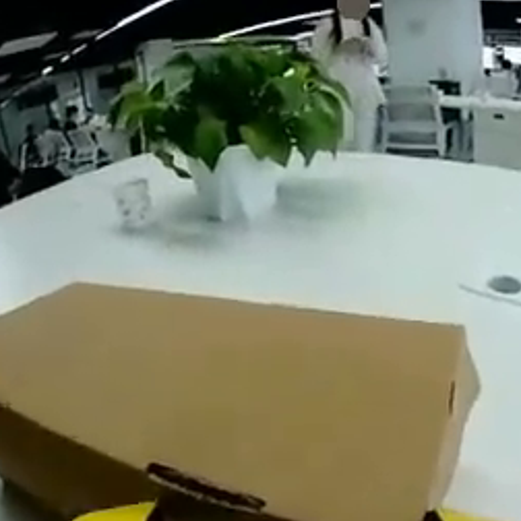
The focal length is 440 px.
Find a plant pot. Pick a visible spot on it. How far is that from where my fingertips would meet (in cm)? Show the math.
Where the fingertips would meet: at (326, 484), depth ≈ 12.8 cm
Plant pot: at (236, 191), depth ≈ 68.7 cm
Forward = object depth − fingertip depth = 68.7 − 12.8 = 55.9 cm
Right of the fingertips ≈ -9.8 cm
Down from the fingertips ≈ -24.2 cm
Total distance = √(forward² + right² + down²) = √(55.9² + (-9.8)² + (-24.2)²) = 61.7 cm
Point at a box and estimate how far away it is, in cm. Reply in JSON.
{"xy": [296, 433], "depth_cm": 13.2}
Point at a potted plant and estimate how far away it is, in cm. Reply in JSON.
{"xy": [232, 108], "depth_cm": 58.0}
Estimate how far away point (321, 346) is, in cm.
18.7
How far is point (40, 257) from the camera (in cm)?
70.3
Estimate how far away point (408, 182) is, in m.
0.832
